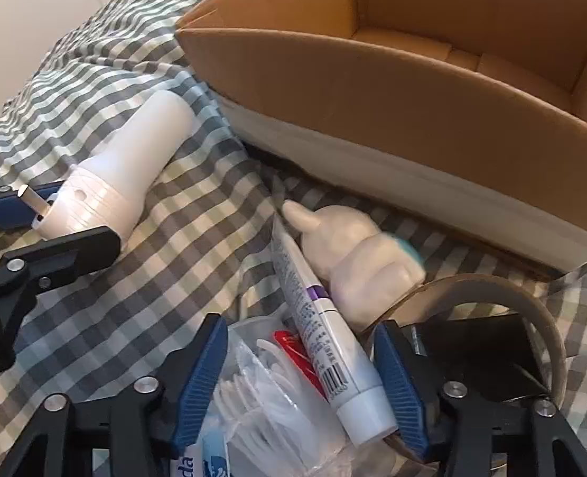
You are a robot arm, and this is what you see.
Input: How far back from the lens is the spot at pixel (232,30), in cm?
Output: Depth: 10.9 centimetres.
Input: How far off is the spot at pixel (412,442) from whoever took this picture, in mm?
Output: That's 68 millimetres.
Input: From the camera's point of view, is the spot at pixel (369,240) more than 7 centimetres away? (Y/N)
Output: Y.
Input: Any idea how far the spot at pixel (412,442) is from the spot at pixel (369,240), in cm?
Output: Approximately 8.8 centimetres.
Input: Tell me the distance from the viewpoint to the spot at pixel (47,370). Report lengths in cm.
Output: About 12.6 centimetres from the camera.
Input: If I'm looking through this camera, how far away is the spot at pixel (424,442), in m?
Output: About 0.061 metres.
